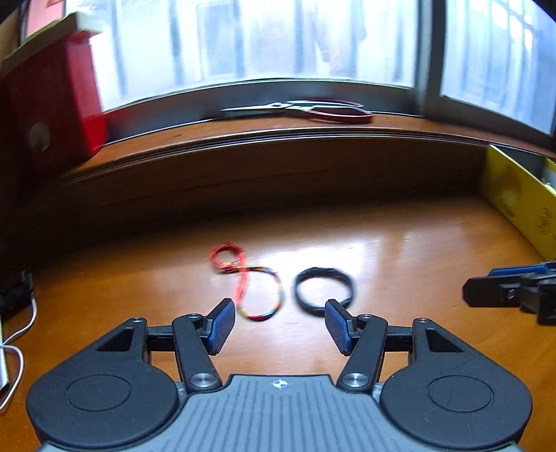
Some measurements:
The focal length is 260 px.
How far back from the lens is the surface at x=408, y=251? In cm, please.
26.4 centimeters
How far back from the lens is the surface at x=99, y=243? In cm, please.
28.6 centimeters
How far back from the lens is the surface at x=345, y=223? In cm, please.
30.2 centimeters
